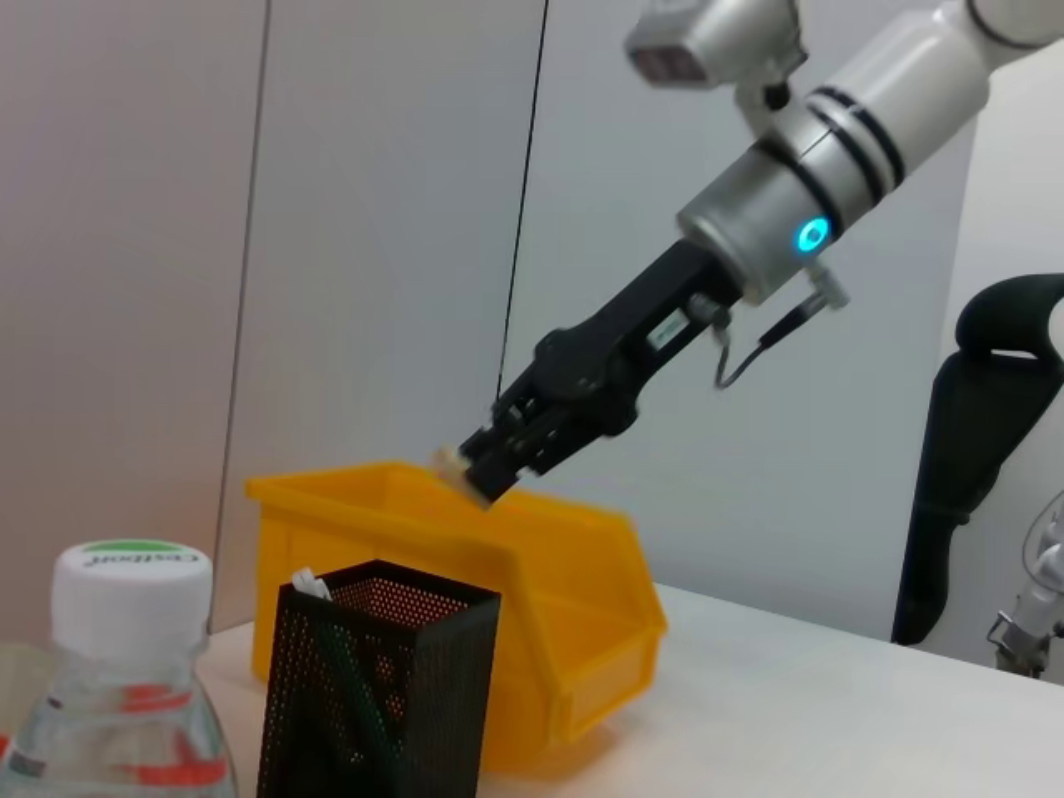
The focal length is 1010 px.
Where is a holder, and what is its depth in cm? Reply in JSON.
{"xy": [383, 682], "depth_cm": 40.9}
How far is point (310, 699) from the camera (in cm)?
42.5
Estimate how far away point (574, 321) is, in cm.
98.8
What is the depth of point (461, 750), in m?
0.451
